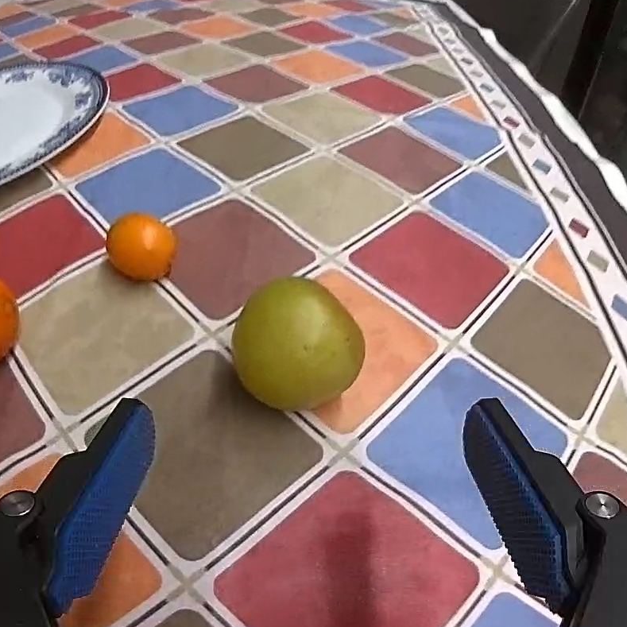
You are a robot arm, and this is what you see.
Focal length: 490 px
Would taping a card over the right half of the image leave the blue-rimmed white plate at (17, 136) mostly uncovered?
yes

Using clock directions with 12 straight ahead, is the blue-rimmed white plate at (17, 136) nearer 9 o'clock or 3 o'clock for someone in front of the camera facing it?
3 o'clock

